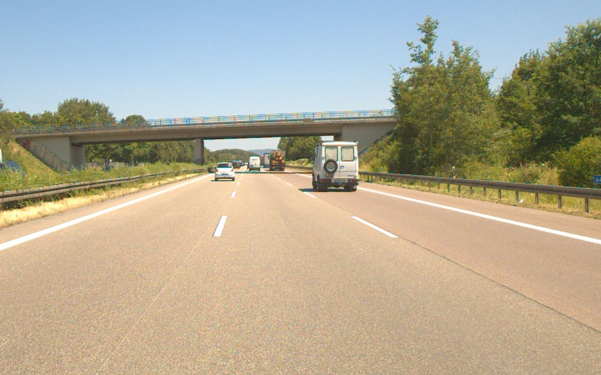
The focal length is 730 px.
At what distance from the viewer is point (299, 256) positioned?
12.1 meters

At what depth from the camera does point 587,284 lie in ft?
31.0

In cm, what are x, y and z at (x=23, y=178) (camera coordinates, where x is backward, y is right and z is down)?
(-2334, -899, -28)

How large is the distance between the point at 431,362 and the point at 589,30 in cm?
4646

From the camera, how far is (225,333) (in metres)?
6.63

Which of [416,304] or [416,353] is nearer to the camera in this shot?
[416,353]

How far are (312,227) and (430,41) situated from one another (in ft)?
143

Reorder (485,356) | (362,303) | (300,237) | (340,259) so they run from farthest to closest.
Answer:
(300,237), (340,259), (362,303), (485,356)

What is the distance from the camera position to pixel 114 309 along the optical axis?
768cm

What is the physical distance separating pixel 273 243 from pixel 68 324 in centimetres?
745

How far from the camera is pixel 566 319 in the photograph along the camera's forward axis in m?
7.45

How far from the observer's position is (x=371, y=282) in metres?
9.59

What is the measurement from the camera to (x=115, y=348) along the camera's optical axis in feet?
20.0

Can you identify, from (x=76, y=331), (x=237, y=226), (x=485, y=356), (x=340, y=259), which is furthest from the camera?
(x=237, y=226)

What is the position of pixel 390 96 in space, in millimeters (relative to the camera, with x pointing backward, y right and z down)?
(-63310, 7692, -7429)

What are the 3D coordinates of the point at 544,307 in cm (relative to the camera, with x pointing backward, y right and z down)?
(-800, 257, 121)

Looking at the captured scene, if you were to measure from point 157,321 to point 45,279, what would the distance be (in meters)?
3.19

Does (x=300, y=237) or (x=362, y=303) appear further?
(x=300, y=237)

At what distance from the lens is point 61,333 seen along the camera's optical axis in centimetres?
657

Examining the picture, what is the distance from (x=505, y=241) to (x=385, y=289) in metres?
6.33

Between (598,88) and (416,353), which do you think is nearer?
(416,353)

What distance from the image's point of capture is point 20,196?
22.2 meters

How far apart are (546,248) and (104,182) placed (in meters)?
26.6
